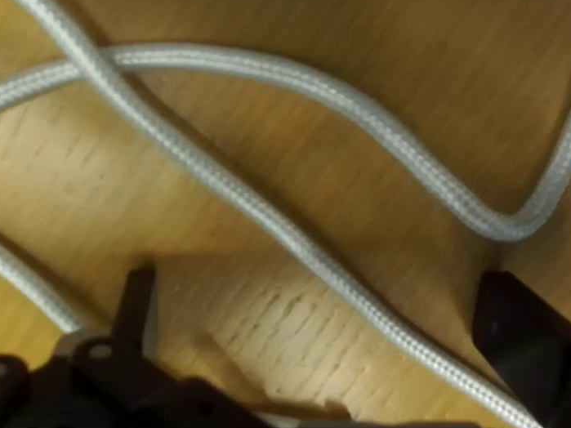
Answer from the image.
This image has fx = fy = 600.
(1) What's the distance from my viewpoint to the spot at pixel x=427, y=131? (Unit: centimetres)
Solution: 16 centimetres
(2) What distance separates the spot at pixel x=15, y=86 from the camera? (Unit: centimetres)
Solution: 14 centimetres
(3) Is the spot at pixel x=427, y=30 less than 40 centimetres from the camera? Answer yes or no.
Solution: yes
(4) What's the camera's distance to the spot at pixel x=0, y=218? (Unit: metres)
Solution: 0.14 metres
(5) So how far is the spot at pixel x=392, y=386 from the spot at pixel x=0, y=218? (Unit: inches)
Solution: 5 inches
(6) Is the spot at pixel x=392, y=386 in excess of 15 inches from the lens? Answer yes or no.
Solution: no
